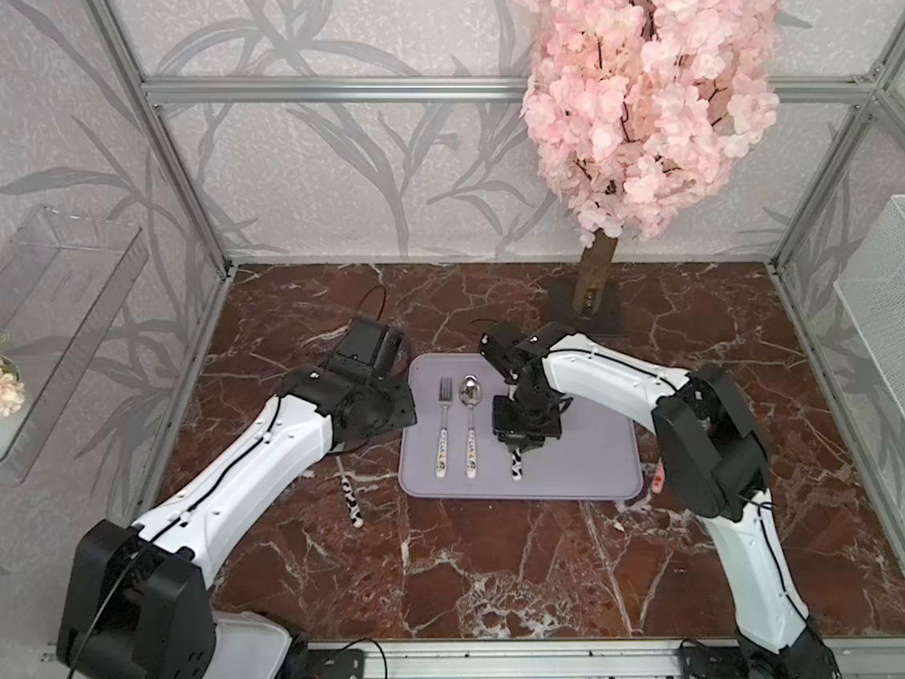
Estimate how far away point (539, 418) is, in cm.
84.0
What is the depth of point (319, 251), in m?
1.26
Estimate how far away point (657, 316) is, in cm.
114.6
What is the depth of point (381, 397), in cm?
71.4
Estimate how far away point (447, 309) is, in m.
1.16
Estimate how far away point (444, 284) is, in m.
1.20
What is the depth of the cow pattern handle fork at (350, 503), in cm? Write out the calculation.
Opposite edges: (340, 475), (360, 531)
True span ≈ 9.0 cm
Apparent span = sqrt((360 - 340)^2 + (531 - 475)^2) = 59 px
Focal length ≈ 590 px
Distance from the camera = focal length * true span / apparent span = 590 * 9.0 / 59 = 90.0 cm
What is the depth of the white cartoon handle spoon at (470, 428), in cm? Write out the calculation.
Opposite edges: (470, 375), (470, 480)
True span ≈ 17.7 cm
Apparent span = 480 - 375 = 105 px
Distance from the camera = focal length * true span / apparent span = 590 * 17.7 / 105 = 99.5 cm
